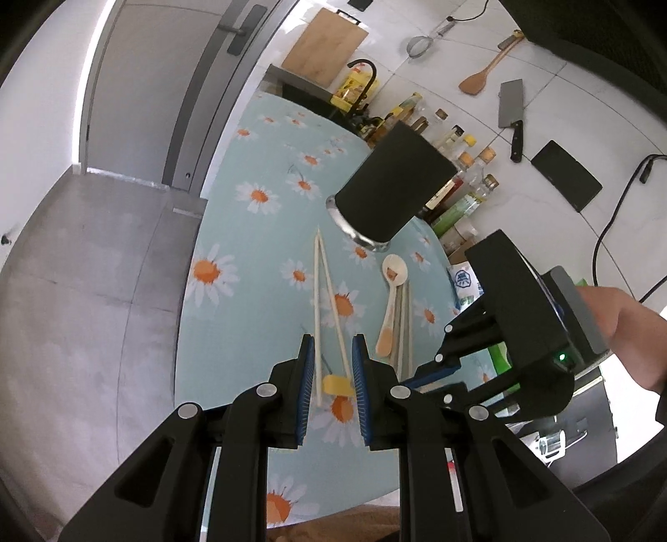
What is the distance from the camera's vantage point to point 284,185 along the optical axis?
334 mm

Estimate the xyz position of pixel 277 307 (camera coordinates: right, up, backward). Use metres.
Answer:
(-0.049, -0.024, -0.213)

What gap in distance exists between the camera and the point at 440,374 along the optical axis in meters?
0.19

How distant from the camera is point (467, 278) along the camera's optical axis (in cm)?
44.5

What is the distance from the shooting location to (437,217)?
583mm

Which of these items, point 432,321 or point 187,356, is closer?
point 187,356

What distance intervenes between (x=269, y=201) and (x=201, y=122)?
1174mm

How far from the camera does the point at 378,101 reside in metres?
1.02

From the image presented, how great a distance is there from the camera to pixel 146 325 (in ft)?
2.74

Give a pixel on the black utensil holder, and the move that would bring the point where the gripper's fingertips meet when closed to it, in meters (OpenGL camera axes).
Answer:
(396, 188), offset (0.076, 0.146, -0.167)

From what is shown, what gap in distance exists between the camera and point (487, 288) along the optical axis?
0.12m

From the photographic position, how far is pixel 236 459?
49 millimetres

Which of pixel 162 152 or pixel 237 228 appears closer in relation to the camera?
pixel 237 228

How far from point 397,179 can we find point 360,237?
0.10m

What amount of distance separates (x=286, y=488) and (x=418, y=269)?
0.37 m

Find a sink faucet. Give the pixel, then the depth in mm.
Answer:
(374, 74), 835 mm

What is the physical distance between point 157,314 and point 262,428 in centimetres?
110.7

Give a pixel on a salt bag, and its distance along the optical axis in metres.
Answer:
(463, 284), 0.441 metres

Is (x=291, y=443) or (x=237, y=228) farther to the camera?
(x=237, y=228)

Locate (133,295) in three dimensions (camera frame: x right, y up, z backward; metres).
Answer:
(-0.870, -0.070, -0.858)
